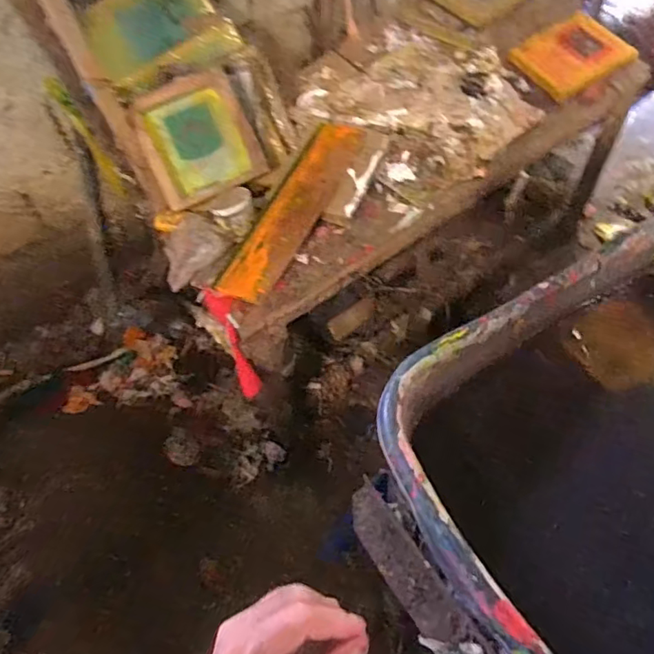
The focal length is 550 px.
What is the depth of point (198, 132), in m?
1.279
